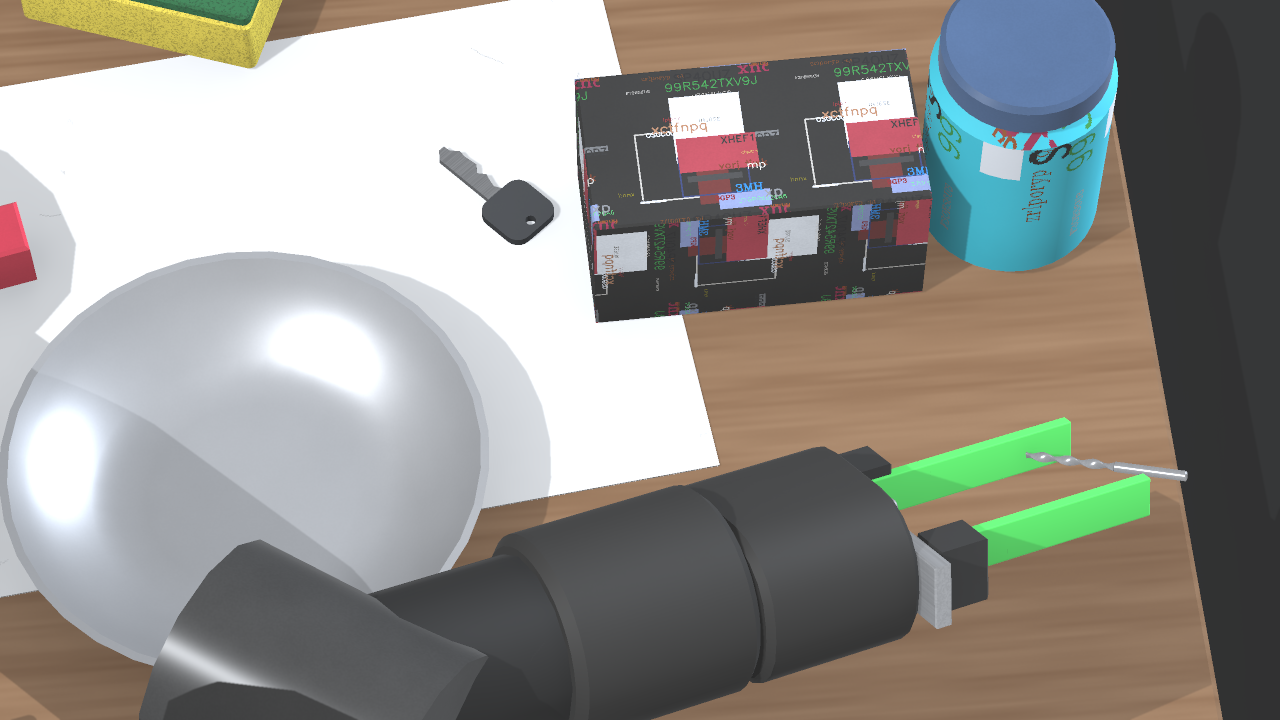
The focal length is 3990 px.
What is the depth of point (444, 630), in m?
1.169
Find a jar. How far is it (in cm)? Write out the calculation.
Pixel: (1018, 128)
Opposite edges: (924, 123), (1107, 141)
Size in the image = sqrt((1107 - 924)^2 + (141 - 123)^2) = 184 px
Real size ≈ 6.6 cm
Distance from the camera = focal length * real size / size in the image = 3990 * 6.6 / 184 = 143.1 cm
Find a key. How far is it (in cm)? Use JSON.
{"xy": [503, 202], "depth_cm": 150.2}
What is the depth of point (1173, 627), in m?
1.413
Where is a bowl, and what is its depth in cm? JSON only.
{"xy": [238, 440], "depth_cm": 144.9}
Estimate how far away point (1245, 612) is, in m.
1.560
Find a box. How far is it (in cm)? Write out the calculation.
Pixel: (752, 185)
Opposite edges: (581, 201), (926, 168)
Size in the image = sqrt((926 - 581)^2 + (201 - 168)^2) = 347 px
Real size ≈ 12.5 cm
Distance from the camera = focal length * real size / size in the image = 3990 * 12.5 / 347 = 143.7 cm
